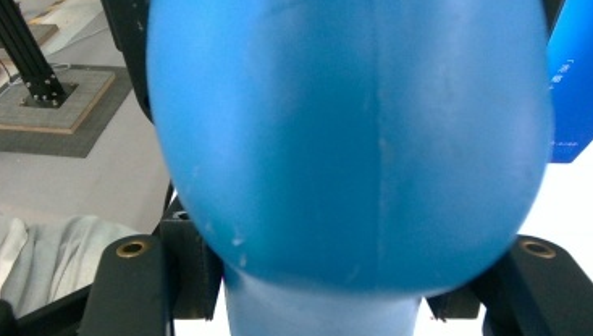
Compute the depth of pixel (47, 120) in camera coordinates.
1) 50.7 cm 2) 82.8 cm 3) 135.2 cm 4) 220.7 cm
3

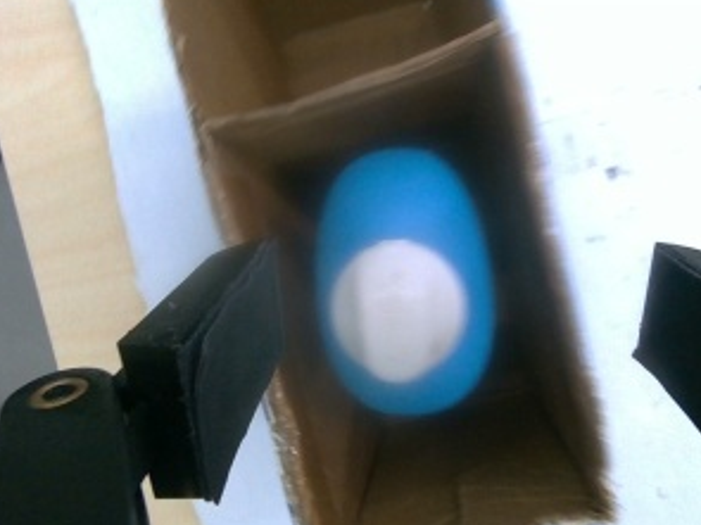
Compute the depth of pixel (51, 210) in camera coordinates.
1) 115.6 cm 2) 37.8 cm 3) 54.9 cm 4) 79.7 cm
2

